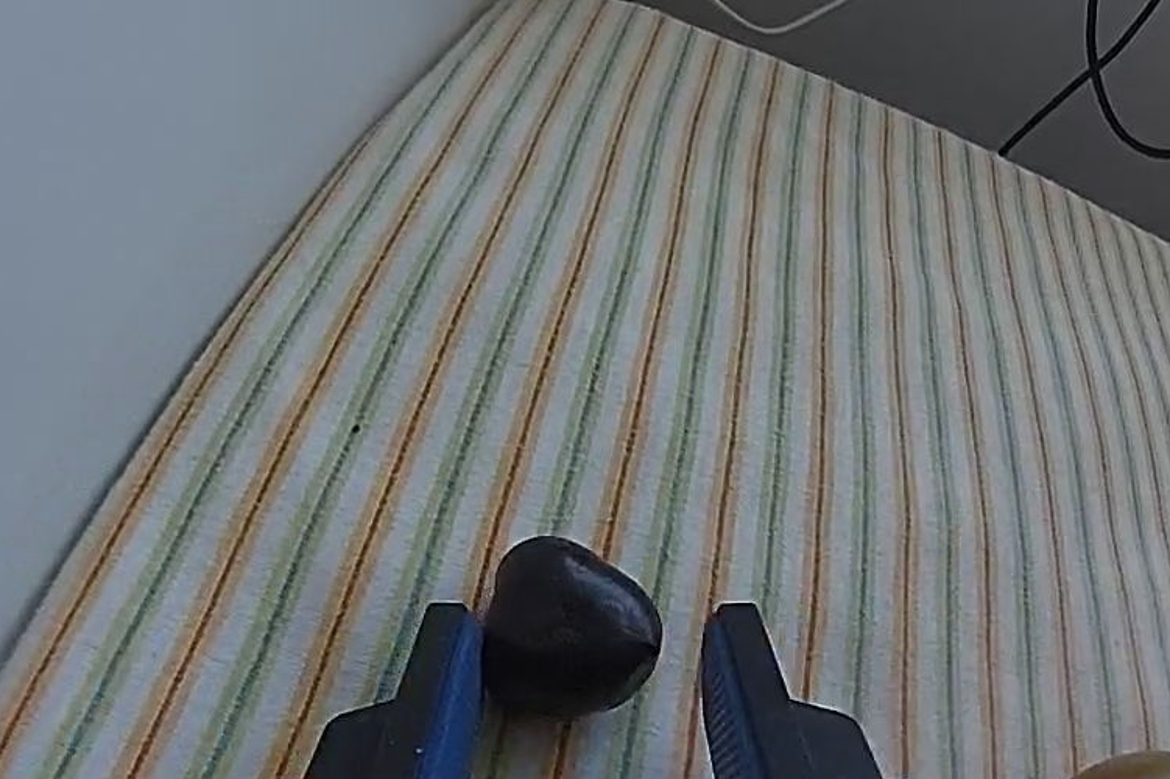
the way the striped cloth located at (1041, 502) has to move sideways to be horizontally centred in the shot: left.
Which way the striped cloth located at (1041, 502) moves to reach the dark fruit located at (574, 634), left or right in the image: left.
Pushing the dark fruit located at (574, 634) to the striped cloth located at (1041, 502) moves it, in depth from the camera, farther
